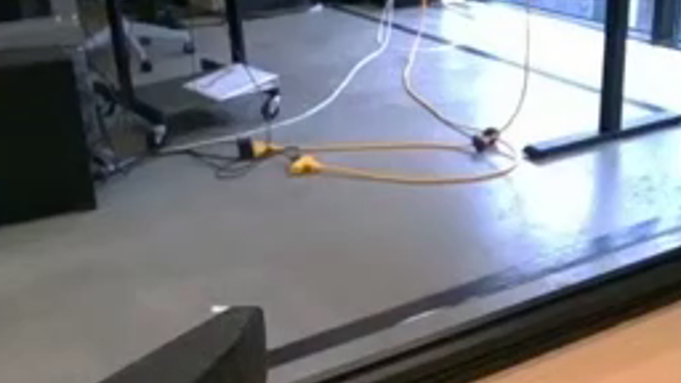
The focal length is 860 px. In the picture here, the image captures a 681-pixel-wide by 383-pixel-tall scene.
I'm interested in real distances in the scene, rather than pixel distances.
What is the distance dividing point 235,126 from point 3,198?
3.454 feet

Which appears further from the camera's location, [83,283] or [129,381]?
[83,283]

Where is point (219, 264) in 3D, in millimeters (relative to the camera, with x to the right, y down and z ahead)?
(-326, 201, 2389)

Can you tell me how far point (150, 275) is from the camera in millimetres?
2340

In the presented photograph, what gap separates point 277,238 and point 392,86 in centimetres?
151.0

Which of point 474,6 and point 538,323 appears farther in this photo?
point 474,6

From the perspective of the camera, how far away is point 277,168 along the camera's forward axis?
119.54 inches

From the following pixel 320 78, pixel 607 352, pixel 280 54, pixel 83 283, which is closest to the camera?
pixel 607 352

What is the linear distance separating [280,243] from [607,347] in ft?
6.906

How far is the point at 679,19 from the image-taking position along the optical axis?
13.558ft

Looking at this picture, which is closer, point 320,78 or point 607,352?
point 607,352

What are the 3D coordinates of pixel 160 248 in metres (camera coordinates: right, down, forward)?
(-0.506, 0.164, 2.494)

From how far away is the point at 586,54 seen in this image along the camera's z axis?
13.817 feet

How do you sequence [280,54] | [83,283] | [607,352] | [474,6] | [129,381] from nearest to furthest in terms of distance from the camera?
[129,381]
[607,352]
[83,283]
[280,54]
[474,6]

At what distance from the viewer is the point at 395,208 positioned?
2684mm

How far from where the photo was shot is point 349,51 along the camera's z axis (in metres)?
4.491

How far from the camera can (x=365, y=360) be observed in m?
0.390

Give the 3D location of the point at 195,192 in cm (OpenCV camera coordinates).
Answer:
(-46.8, 0.5, 286.2)

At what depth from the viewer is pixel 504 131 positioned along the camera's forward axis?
3.266m

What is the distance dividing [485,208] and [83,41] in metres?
1.371

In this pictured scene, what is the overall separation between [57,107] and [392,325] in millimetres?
1247

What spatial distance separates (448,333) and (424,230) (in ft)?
6.994

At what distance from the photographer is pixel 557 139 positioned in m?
3.085
